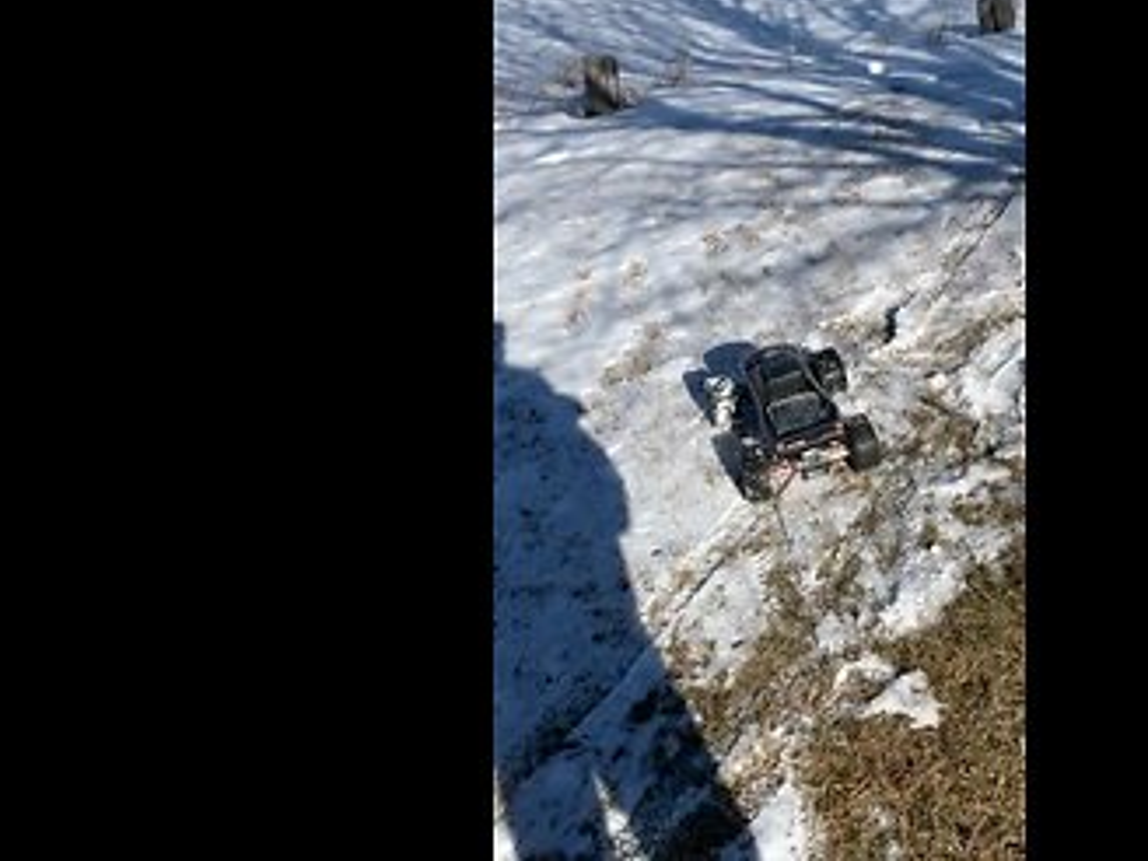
[request] Estimate the distance between the camera and the black rc truck at (792, 418). [m] Answer in a sentence.
[reply] The z-distance from the camera to the black rc truck at (792, 418) is 3.24 m.
